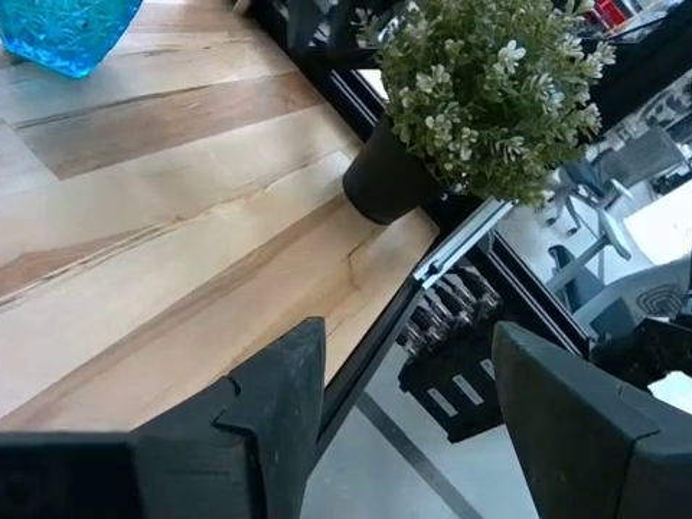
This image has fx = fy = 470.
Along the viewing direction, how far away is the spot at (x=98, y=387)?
Roughly 21 cm.
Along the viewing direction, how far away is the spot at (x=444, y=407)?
Roughly 58 cm.
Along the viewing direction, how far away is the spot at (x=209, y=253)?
Roughly 29 cm.
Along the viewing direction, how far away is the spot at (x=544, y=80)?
Roughly 28 cm.
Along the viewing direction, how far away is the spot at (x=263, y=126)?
Roughly 40 cm.
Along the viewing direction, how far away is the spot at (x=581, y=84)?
Roughly 30 cm.
